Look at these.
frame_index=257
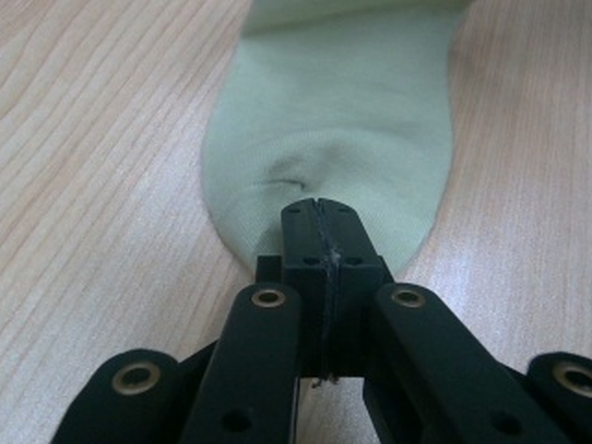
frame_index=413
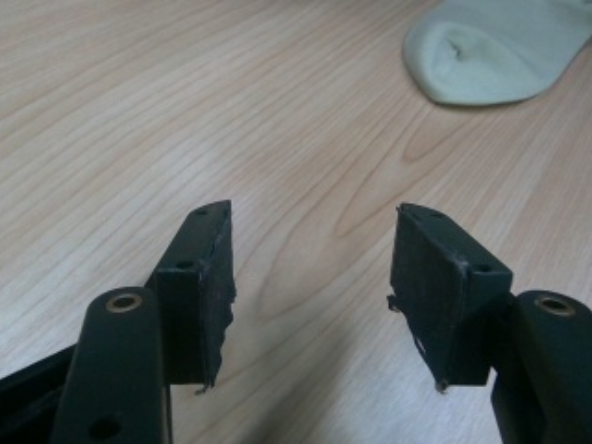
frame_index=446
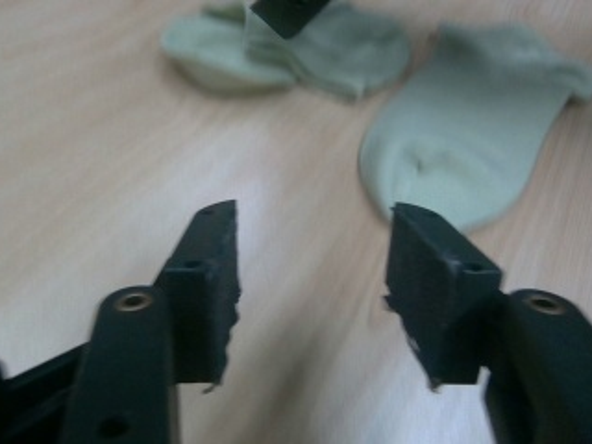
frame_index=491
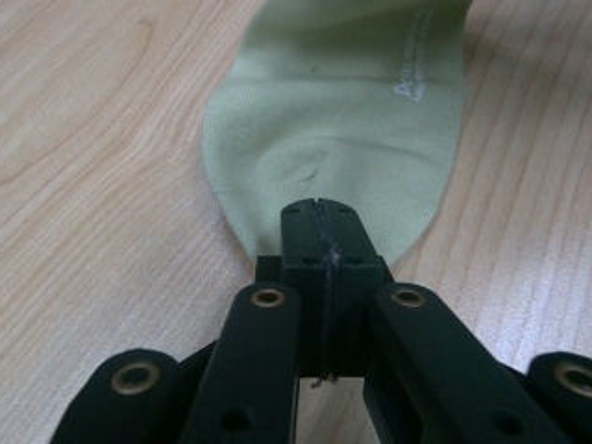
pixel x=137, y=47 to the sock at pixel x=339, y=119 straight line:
0.091 m
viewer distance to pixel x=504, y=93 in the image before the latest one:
0.230 m
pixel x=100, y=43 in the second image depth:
0.175 m
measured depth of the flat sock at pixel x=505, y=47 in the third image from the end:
0.206 m
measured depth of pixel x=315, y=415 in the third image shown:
0.123 m
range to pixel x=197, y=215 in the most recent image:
0.121 m
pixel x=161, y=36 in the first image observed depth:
0.153 m
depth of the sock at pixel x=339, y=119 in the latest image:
0.122 m
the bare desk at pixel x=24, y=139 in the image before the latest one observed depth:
0.173 m
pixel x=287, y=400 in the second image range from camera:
0.107 m
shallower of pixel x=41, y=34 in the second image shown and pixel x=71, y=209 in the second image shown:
pixel x=71, y=209 in the second image shown
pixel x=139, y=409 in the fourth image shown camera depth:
0.050 m
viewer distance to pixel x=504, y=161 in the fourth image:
0.126 m
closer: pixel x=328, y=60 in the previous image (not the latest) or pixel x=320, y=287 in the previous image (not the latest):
pixel x=320, y=287 in the previous image (not the latest)
